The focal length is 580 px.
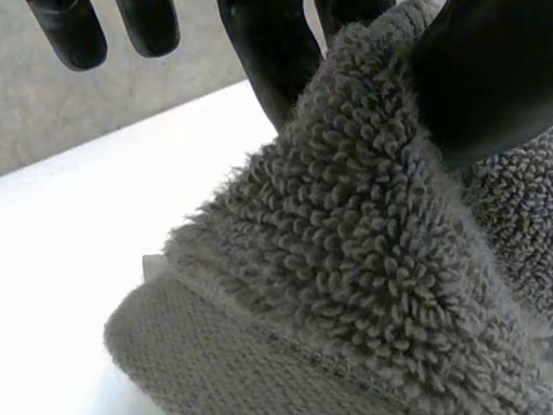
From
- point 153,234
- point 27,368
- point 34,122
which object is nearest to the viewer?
point 27,368

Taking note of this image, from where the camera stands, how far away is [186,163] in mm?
529

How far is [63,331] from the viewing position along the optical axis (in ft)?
1.186

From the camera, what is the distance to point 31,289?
41.4 centimetres

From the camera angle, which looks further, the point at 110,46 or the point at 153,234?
the point at 110,46

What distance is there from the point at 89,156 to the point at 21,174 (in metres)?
0.077

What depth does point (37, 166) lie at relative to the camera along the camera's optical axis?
0.639 m

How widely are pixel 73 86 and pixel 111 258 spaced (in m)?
0.291

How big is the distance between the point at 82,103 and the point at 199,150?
0.181m

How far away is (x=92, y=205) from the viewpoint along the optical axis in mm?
506

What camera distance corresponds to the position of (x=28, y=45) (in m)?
0.610

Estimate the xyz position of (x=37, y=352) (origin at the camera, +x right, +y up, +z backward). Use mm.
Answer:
(-139, -85, -352)

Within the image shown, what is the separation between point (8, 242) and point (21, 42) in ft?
0.757

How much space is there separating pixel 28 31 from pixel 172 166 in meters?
0.219

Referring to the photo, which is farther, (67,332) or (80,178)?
(80,178)

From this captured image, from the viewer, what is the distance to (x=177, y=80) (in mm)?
678

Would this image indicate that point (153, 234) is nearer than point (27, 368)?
No

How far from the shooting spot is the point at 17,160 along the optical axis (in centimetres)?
64.5

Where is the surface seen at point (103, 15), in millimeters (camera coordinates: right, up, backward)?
(-179, 200, -624)

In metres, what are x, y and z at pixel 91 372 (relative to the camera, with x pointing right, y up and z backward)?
(-0.099, -0.090, -0.322)

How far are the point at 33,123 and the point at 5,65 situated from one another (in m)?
0.063

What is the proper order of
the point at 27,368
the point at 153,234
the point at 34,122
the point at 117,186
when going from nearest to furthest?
the point at 27,368, the point at 153,234, the point at 117,186, the point at 34,122

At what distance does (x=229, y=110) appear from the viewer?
2.063 feet
